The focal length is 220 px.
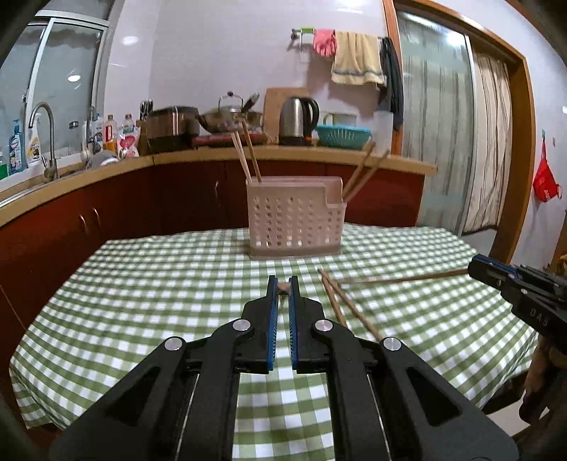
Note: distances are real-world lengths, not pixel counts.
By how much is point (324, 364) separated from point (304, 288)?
0.280 m

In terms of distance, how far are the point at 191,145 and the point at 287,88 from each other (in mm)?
638

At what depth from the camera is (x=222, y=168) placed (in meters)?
0.767

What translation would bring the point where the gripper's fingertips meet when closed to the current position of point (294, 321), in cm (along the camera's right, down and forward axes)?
(0.5, 0.2, -4.9)

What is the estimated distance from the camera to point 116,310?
247 millimetres

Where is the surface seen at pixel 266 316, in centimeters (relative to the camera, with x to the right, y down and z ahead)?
(-0.7, 3.5, 8.3)

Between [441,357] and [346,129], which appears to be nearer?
[441,357]

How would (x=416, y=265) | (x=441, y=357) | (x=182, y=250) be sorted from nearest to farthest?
(x=441, y=357) → (x=416, y=265) → (x=182, y=250)

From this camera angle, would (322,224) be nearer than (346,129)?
Yes

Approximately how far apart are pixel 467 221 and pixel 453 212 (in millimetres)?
199

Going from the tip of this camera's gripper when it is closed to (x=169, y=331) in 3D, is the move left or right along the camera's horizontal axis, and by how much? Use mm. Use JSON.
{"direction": "left", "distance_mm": 148}

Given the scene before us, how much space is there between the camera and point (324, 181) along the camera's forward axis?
0.428 metres

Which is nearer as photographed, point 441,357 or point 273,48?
point 441,357

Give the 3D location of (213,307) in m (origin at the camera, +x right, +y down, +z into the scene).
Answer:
(-0.101, 0.113, 0.286)

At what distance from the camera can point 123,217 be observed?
66.7cm

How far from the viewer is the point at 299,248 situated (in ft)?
1.352

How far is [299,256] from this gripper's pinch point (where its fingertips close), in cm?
29.0

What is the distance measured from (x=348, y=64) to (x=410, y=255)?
1.090 meters

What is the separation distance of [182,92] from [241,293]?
4.892ft

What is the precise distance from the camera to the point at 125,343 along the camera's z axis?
0.643ft

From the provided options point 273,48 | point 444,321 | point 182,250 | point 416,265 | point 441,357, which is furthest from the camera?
point 273,48

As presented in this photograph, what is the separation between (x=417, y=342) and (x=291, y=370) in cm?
16.6

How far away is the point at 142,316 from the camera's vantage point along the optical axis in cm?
25.0

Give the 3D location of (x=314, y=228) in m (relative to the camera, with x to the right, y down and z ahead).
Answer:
(0.056, -0.001, 0.400)

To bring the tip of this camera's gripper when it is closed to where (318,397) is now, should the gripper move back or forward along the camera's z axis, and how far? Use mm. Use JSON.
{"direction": "forward", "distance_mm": 36}

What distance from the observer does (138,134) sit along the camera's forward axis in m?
0.918

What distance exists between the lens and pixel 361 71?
91.7 cm
